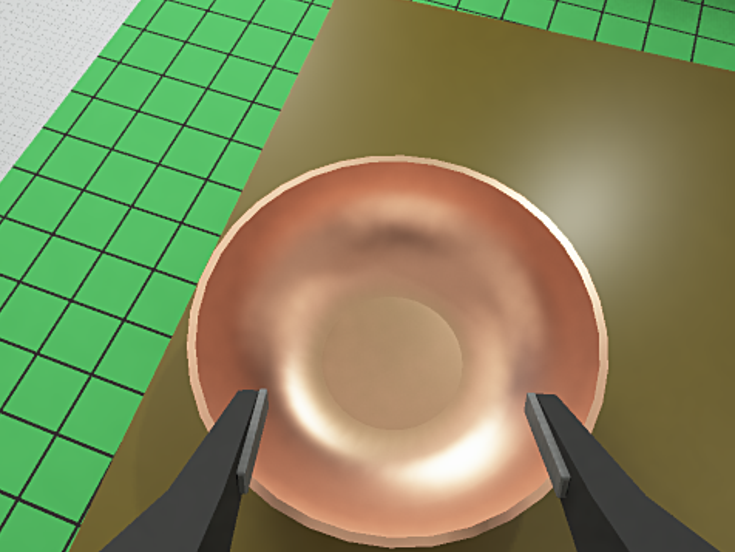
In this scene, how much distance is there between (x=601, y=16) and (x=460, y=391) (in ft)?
0.83

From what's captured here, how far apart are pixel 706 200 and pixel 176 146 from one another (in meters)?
0.27

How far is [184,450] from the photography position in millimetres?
232

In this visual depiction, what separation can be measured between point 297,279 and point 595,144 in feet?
0.57

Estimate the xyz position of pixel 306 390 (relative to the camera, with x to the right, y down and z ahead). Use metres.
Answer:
(-0.025, 0.048, 0.240)

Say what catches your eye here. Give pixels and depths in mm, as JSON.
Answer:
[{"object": "bowl", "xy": [397, 347], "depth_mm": 249}]

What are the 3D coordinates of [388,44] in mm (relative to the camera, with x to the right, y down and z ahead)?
(12, -131, 340)

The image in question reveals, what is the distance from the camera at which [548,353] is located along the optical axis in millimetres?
231

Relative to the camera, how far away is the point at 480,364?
246 millimetres

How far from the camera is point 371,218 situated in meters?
0.26

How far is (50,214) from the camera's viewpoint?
0.29 metres

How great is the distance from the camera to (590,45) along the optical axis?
340 millimetres

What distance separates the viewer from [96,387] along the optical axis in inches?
9.69

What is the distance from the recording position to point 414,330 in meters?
0.25

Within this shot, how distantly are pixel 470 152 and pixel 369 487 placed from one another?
17.7cm

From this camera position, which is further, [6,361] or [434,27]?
[434,27]
